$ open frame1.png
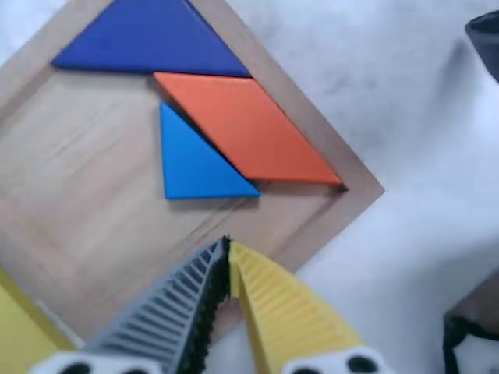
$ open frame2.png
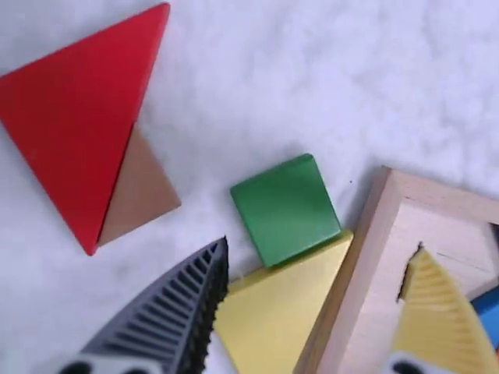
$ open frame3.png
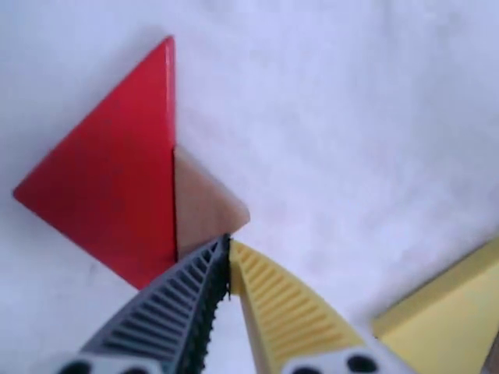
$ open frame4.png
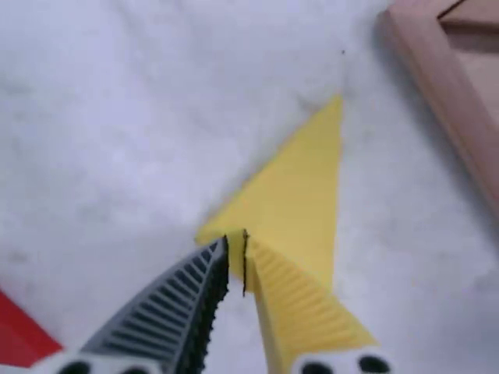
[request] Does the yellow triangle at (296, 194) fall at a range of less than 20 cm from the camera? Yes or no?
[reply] yes
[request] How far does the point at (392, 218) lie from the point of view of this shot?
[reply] approximately 12.1 cm
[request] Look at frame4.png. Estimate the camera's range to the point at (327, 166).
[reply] approximately 11.2 cm
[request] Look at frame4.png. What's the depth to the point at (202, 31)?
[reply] approximately 10.5 cm
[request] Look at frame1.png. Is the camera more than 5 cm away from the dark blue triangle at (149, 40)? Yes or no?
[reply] yes
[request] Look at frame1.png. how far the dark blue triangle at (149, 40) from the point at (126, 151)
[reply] approximately 3.9 cm
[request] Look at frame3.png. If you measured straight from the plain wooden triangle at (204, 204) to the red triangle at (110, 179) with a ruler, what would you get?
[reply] approximately 2.9 cm
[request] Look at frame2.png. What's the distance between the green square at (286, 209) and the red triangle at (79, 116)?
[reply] approximately 8.1 cm
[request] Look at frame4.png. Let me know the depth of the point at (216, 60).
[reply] approximately 10.7 cm
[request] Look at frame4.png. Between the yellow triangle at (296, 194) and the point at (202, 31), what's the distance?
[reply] approximately 5.8 cm
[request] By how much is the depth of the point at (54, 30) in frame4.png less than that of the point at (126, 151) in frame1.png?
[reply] 2.1 cm
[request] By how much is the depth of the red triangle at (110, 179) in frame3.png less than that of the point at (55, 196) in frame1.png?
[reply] 2.3 cm
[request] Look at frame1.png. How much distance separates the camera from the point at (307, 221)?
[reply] approximately 13.2 cm
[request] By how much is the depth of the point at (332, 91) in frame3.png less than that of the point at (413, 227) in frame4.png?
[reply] 2.2 cm
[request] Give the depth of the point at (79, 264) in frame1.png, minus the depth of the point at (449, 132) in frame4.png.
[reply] 2.4 cm
